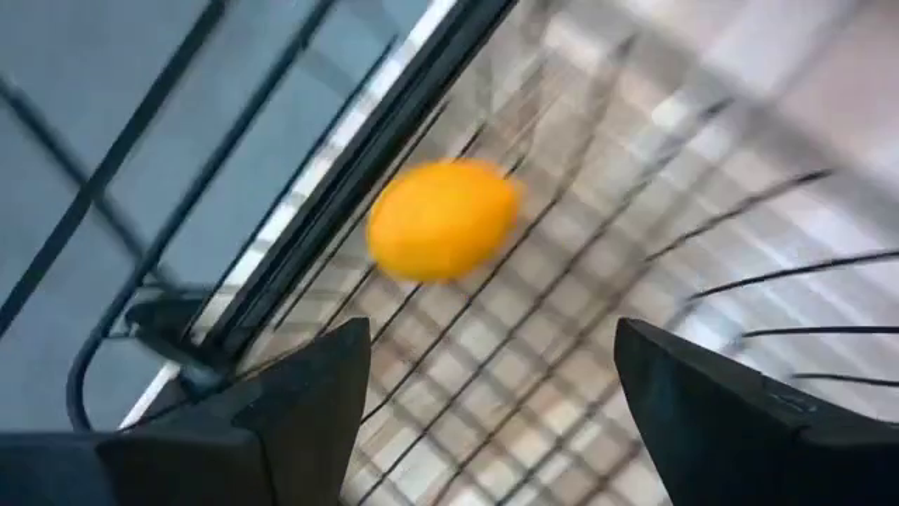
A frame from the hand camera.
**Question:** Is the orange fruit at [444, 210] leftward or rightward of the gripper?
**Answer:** left

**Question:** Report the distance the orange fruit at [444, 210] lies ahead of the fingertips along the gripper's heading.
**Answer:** 10.0 centimetres

